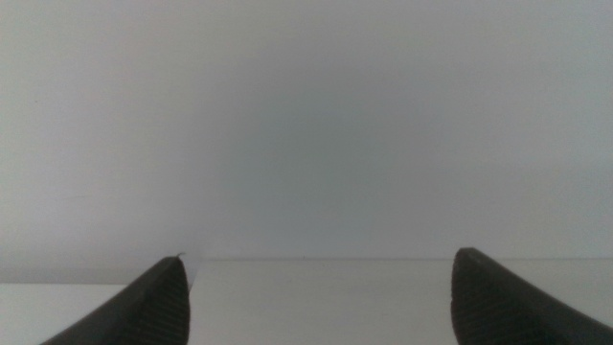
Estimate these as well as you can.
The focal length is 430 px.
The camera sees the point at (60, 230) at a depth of 719 mm.
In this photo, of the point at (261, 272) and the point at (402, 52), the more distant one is the point at (261, 272).
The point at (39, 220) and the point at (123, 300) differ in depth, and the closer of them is the point at (123, 300).
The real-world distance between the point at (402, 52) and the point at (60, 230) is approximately 608 mm.
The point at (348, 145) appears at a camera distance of 641 mm.
